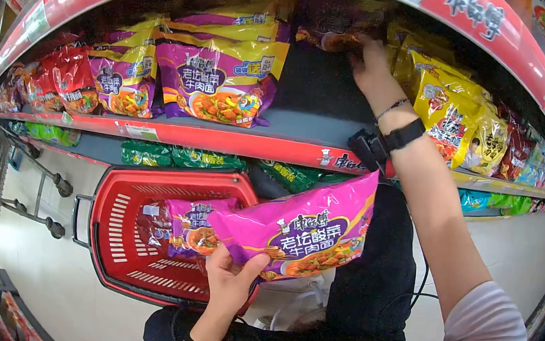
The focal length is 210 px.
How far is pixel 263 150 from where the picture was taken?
34.6 centimetres

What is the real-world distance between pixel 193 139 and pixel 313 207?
240mm

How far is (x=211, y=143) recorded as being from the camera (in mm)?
347

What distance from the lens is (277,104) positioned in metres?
0.37

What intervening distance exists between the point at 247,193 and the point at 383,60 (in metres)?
0.36

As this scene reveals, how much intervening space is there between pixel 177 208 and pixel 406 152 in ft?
1.59

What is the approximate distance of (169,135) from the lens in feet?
1.12

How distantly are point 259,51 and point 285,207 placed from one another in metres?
0.19

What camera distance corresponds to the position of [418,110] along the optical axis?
0.876 feet

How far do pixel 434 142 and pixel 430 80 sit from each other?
0.10m

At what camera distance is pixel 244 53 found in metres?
0.23

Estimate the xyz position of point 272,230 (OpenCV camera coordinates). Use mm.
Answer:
(0, 61, 209)

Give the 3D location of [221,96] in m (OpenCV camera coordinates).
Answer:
(-0.072, -0.102, 0.276)

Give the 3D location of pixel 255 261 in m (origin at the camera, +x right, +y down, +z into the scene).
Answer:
(-0.019, 0.105, 0.227)

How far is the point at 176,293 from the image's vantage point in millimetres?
397

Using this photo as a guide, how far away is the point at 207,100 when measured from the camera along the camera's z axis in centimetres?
28.4

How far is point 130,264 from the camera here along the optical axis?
477 mm

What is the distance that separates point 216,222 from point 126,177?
16.49 inches
